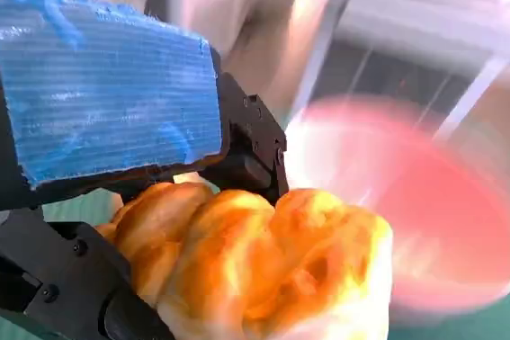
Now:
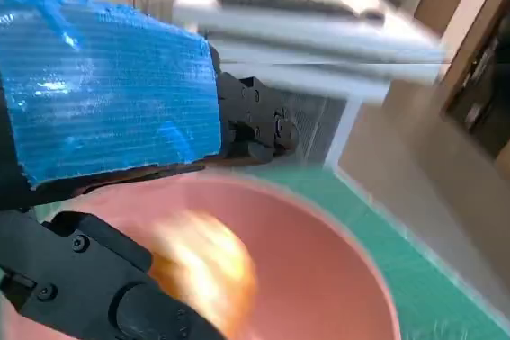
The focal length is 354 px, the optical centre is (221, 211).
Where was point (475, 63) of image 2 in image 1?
out of view
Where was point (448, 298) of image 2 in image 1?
out of view
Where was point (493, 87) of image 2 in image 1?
out of view
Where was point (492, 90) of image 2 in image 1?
out of view
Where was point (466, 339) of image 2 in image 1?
out of view
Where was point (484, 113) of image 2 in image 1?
out of view
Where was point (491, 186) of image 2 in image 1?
out of view
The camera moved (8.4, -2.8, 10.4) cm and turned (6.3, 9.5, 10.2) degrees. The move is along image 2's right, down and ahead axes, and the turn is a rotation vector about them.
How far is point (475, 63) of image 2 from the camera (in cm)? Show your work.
Same point in image 1: out of view, so can't triangulate
Depth ≈ 253.3 cm
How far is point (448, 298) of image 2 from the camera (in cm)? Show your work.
Same point in image 1: out of view, so can't triangulate
Depth ≈ 31.6 cm
